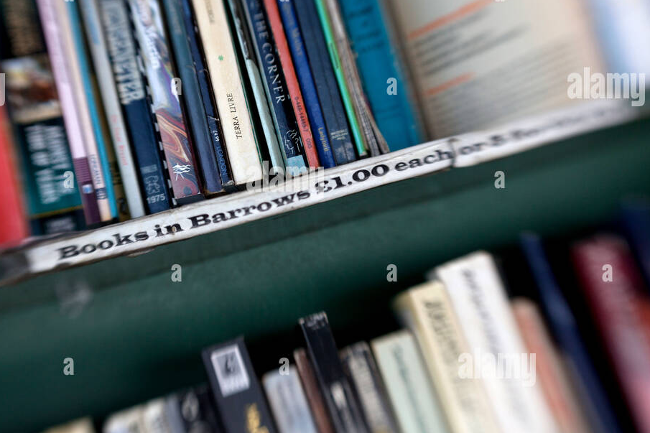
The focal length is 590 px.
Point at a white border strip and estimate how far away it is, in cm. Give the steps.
Position in the image: (325, 184)
Edge pixels: (26, 258), (633, 109)
Size in pixels = √((633 - 26)² + (258 - 109)²) = 625 px
True size ≈ 38.8 cm
Distance = focal length · true size / size in pixels = 590 · 38.8 / 625 = 36.6 cm
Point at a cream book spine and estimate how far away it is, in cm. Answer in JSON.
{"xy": [506, 373], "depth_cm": 37.4}
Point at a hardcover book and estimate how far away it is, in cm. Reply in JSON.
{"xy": [126, 63], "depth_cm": 37.3}
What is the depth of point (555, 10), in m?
0.40
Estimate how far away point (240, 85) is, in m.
0.36
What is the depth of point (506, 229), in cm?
51.5
